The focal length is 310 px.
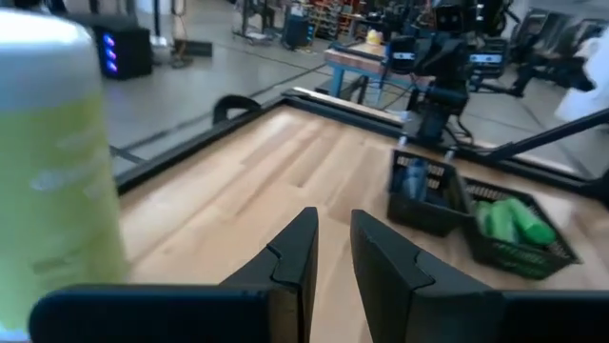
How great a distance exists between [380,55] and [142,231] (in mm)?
1748

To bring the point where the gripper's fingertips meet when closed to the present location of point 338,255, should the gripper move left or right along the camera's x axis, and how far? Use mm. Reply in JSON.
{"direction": "right", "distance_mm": 28}

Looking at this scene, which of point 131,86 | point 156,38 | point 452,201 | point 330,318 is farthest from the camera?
point 156,38

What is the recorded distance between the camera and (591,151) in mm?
3236

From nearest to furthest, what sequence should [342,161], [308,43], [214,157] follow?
[214,157], [342,161], [308,43]

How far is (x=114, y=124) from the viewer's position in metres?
2.316

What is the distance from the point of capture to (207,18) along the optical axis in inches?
204.18

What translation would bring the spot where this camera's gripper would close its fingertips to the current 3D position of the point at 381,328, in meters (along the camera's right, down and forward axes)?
(0.008, 0.019, -0.034)

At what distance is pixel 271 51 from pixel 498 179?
523.3 cm

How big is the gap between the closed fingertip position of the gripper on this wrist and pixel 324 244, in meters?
0.276

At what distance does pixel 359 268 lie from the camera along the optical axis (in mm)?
92

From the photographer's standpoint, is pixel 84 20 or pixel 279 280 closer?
pixel 279 280

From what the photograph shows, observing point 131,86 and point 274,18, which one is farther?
point 274,18

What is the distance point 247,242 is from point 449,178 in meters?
0.353

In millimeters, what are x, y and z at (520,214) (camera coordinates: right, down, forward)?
(296, 56, 421)

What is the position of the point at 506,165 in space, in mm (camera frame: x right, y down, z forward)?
(445, -19, 678)

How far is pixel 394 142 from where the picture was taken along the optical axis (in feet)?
2.336

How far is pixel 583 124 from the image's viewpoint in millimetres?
592

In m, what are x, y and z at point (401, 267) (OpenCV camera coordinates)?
(0.020, 0.020, 0.066)

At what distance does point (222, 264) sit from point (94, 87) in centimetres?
20.5

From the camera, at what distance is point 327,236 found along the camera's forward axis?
0.391m

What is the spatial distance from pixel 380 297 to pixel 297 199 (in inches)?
14.74

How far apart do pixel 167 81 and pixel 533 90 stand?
547.1cm

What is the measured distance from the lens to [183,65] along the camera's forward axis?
155.52 inches

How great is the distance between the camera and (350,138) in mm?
681

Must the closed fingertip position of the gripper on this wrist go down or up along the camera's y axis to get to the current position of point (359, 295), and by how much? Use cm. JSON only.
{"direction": "down", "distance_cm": 10.7}

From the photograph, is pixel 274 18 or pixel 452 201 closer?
pixel 452 201
